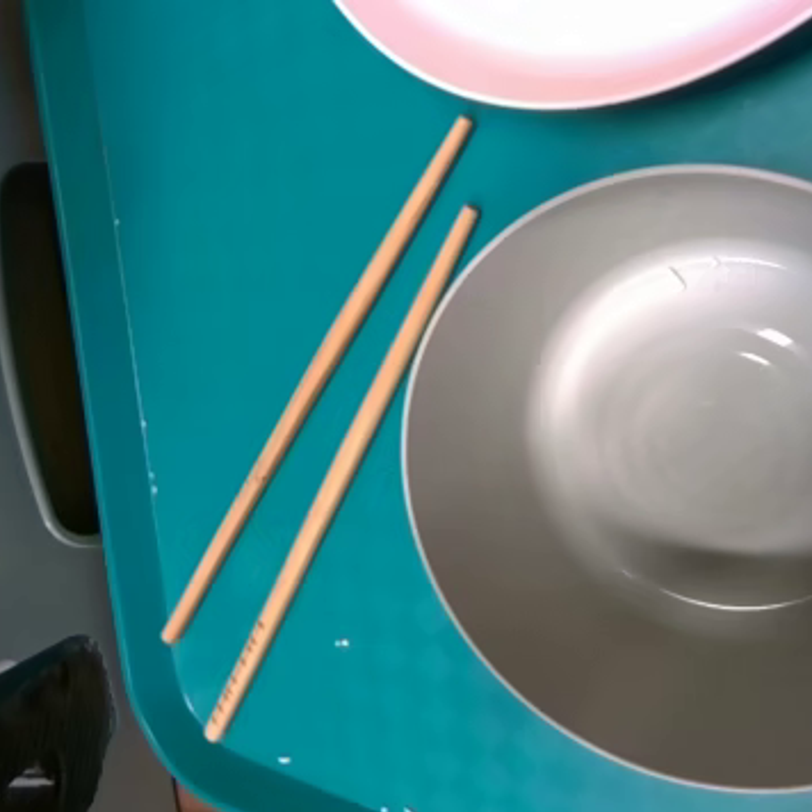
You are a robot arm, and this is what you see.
The gap from the gripper tips to the chopstick near (404, 226) is around 147 mm.
